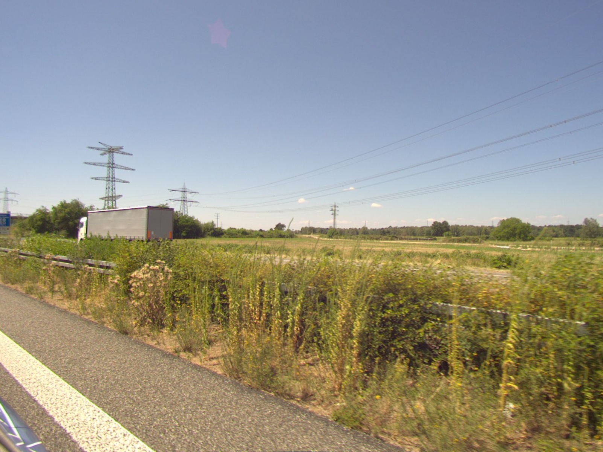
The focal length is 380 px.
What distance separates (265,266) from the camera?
6.10 meters

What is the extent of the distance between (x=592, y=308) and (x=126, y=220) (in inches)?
1480

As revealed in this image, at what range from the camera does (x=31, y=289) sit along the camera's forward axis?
30.7 feet

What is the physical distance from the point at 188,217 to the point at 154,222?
2.81 meters

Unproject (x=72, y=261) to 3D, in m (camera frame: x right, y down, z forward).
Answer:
(-6.25, 0.95, 10.25)

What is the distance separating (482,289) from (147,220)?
3273cm

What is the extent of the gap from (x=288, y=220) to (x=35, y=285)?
9462mm

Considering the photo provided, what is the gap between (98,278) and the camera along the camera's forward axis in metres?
9.66

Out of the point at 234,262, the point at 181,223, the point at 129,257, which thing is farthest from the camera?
the point at 181,223

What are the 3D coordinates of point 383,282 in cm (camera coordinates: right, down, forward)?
(276, 184, 1261)

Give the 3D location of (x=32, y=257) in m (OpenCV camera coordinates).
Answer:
(-9.01, 1.04, 12.61)

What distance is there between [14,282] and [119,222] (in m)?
27.7

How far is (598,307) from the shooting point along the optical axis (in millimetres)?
2951

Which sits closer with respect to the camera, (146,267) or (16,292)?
(146,267)

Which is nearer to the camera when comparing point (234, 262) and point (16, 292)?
point (234, 262)

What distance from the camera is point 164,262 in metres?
6.95

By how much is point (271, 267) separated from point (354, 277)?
8734 millimetres

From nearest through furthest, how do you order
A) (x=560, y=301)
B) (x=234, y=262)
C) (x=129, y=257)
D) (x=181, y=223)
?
(x=560, y=301)
(x=234, y=262)
(x=129, y=257)
(x=181, y=223)

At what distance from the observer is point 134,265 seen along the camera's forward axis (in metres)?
7.70

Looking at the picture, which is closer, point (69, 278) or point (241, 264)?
point (241, 264)

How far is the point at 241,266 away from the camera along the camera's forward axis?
6.39 m

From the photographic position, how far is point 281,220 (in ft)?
14.0

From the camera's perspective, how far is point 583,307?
9.27 feet
